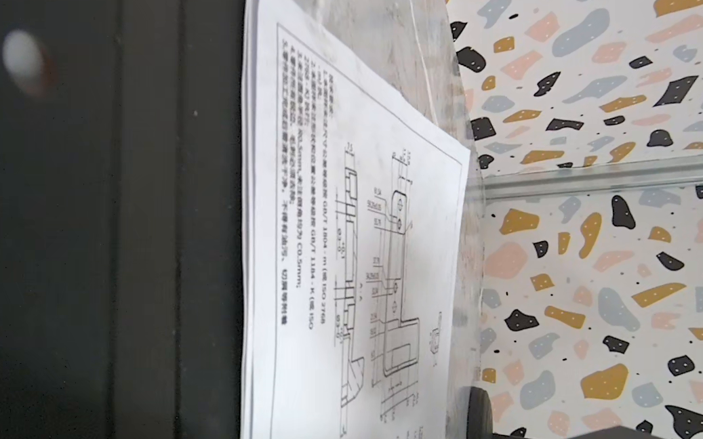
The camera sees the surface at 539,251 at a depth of 80 cm.
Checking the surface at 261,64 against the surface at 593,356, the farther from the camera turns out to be the surface at 593,356.
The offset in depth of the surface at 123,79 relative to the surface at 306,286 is -6 cm.
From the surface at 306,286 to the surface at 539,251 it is 73 cm.
